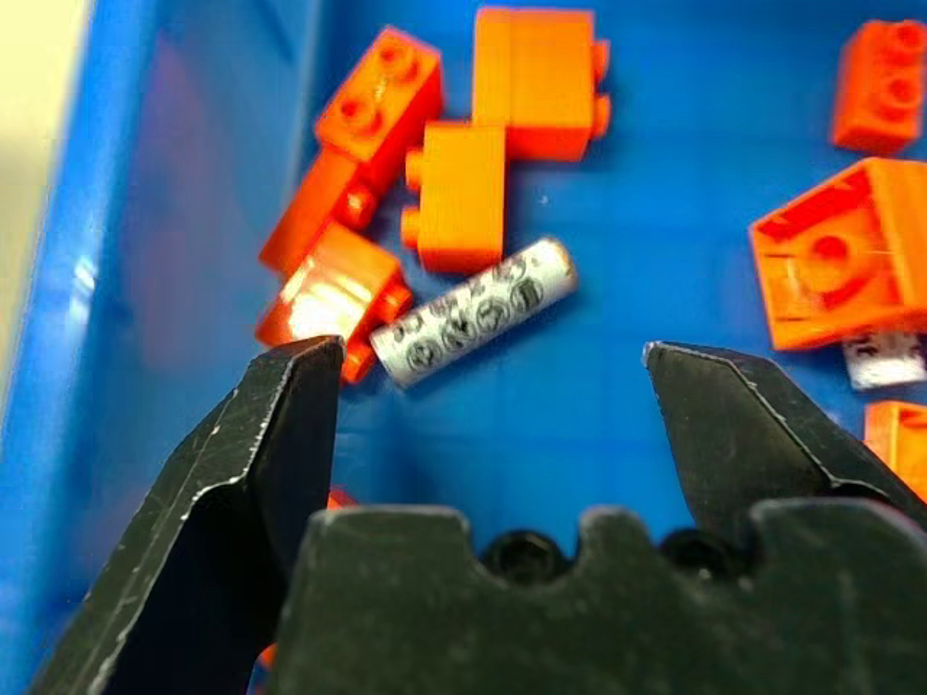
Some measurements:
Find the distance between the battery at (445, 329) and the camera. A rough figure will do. 12 centimeters
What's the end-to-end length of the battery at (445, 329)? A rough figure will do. 5 centimeters
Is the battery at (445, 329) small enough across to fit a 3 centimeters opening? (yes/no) yes
